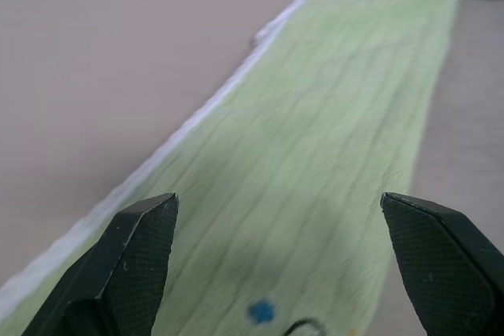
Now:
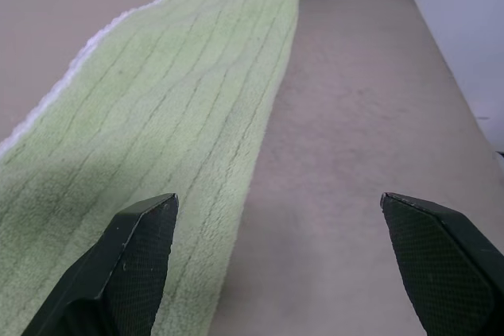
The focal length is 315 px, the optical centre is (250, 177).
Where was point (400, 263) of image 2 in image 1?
on the gripper
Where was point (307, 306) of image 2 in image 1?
hidden
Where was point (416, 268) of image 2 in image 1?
on the gripper
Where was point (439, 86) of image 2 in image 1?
out of view
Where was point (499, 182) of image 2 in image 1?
out of view
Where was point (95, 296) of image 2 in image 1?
on the gripper
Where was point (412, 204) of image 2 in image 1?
on the gripper
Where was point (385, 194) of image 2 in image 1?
on the gripper
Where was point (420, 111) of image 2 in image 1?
out of view
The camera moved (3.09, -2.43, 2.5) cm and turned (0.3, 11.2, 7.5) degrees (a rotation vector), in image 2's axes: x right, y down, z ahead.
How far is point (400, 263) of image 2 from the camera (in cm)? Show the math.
Match in image 1: it moves with the camera, so can't triangulate
Depth by eye ~ 9.1 cm
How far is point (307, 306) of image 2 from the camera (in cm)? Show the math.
Match in image 1: hidden, so can't triangulate
Depth by eye ~ 14.8 cm
